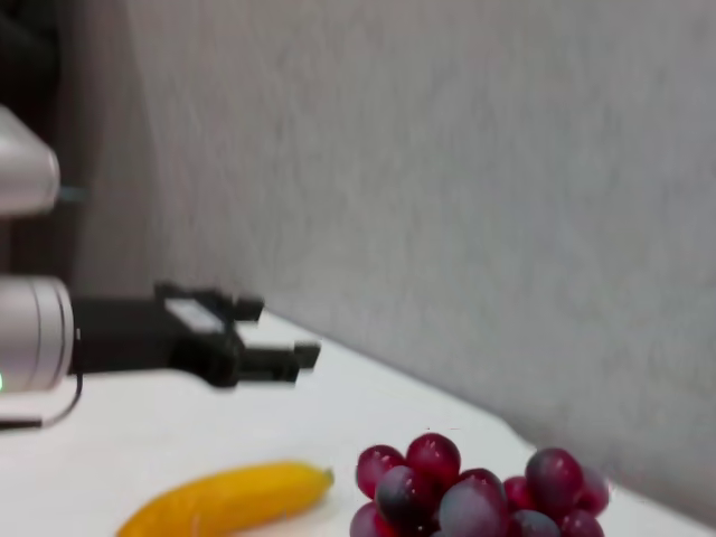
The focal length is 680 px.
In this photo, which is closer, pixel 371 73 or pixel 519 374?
pixel 519 374

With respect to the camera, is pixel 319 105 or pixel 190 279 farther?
pixel 190 279

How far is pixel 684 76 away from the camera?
0.534 meters

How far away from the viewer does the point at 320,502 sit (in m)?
0.519

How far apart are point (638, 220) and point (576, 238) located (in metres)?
0.056

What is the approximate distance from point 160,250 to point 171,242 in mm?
37

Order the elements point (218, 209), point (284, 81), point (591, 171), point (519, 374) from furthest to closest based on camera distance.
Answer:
point (218, 209) → point (284, 81) → point (519, 374) → point (591, 171)

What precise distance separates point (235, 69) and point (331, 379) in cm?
44.5

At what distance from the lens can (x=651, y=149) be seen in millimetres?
556

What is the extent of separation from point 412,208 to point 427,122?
0.092m

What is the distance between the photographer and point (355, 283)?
31.45 inches

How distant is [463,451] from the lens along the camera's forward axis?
62.1cm

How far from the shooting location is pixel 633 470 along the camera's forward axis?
596 millimetres

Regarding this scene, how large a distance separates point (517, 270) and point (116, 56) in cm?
79.8

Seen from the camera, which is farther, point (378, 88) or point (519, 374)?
point (378, 88)

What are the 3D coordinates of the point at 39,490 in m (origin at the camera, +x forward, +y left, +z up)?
(0.495, 0.236, -0.160)

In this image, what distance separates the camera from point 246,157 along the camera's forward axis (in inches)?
35.89

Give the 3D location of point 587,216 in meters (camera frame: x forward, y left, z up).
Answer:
(0.598, -0.195, 0.047)

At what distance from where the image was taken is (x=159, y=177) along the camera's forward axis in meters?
1.062

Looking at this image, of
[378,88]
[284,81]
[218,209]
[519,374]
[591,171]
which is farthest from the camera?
[218,209]

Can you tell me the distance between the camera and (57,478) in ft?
1.680

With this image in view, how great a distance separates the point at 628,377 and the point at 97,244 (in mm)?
956

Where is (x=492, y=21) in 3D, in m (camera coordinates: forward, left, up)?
(0.641, -0.119, 0.233)
